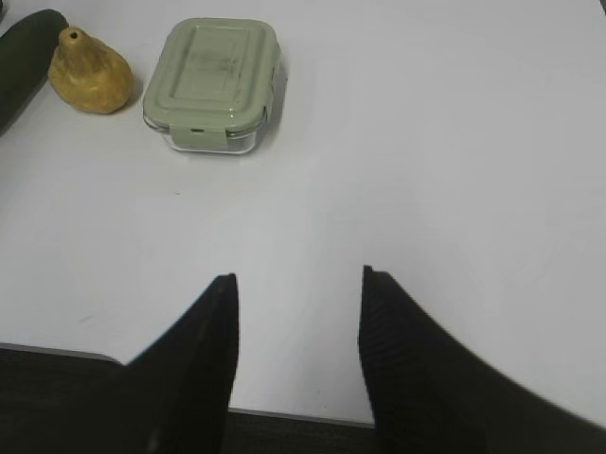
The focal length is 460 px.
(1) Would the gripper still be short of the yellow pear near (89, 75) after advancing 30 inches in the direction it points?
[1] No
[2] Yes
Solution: [1]
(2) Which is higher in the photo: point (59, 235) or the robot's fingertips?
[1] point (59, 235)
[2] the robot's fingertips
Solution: [1]
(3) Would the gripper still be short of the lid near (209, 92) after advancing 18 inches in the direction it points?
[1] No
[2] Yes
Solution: [1]
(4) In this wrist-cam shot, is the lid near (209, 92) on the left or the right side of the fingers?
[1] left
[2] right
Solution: [1]
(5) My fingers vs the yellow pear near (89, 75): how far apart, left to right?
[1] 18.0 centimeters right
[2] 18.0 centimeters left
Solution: [2]
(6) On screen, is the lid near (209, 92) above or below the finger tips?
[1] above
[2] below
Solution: [1]
